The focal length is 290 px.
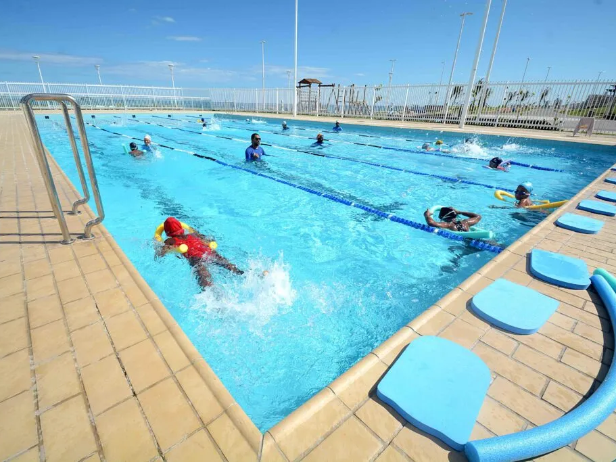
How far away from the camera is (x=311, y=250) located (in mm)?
4793

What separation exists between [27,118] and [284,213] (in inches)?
170

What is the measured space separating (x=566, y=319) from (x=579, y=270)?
0.84 metres

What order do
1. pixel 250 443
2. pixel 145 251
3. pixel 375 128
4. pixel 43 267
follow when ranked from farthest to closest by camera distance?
pixel 375 128 → pixel 145 251 → pixel 43 267 → pixel 250 443

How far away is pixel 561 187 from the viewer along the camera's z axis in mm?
8471

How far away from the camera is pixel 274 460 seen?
1303mm

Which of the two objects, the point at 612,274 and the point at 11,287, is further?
the point at 612,274

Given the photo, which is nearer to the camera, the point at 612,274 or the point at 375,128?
the point at 612,274

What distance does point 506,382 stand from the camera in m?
1.76

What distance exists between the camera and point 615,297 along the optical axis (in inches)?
94.1

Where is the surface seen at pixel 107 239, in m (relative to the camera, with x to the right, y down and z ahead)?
(-2.30, 0.09, 3.24)

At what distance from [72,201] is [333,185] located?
5.73m

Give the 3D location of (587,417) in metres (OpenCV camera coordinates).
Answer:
(1.34, 0.90, 1.47)

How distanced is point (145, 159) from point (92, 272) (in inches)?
351

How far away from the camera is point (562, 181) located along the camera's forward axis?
29.5ft

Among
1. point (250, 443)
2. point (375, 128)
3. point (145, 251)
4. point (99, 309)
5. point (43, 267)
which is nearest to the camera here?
point (250, 443)

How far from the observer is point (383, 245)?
4.96 meters

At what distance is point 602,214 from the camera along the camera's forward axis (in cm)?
453

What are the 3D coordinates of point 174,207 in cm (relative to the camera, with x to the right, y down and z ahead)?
(-299, -53, 634)

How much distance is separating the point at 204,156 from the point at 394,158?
7.30 metres

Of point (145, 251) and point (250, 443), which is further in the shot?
point (145, 251)

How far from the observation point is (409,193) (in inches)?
298

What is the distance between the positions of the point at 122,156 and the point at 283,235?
895 cm
